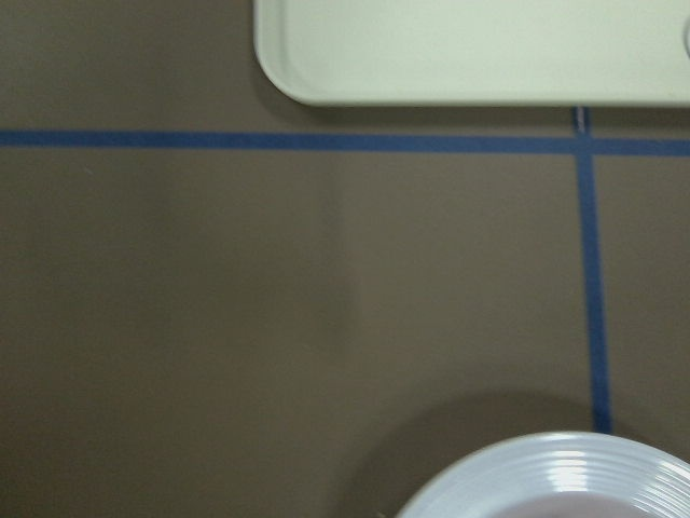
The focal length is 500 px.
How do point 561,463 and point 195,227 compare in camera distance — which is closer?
point 561,463

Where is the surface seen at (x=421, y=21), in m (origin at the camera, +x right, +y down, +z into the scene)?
(0.045, -0.144, 0.299)

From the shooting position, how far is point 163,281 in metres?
0.28

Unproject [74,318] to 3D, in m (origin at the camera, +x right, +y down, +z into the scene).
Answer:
(-0.153, 0.032, 0.283)

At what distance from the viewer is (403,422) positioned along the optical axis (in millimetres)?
271

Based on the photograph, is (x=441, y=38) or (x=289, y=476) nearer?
(x=289, y=476)

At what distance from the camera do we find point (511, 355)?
0.28 meters

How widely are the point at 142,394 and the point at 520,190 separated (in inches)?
9.47

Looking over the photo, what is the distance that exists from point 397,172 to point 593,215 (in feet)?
0.37

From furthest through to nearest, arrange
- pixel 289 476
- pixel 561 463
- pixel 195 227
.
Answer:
pixel 195 227, pixel 289 476, pixel 561 463

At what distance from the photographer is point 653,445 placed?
26.7 cm

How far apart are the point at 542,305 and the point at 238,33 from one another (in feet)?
0.78

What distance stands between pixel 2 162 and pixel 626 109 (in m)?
0.37

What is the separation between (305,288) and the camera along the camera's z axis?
28.3 centimetres

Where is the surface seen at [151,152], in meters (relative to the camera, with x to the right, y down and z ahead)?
(-0.114, -0.064, 0.295)

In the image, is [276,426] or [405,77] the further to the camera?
[405,77]

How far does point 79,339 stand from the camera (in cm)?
28.2

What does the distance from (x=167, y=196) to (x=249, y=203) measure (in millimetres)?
48

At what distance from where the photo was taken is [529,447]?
235mm

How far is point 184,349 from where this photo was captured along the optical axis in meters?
0.28

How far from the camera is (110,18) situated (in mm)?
307

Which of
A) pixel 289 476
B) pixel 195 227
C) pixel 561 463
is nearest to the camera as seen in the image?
pixel 561 463

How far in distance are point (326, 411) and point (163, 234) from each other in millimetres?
136
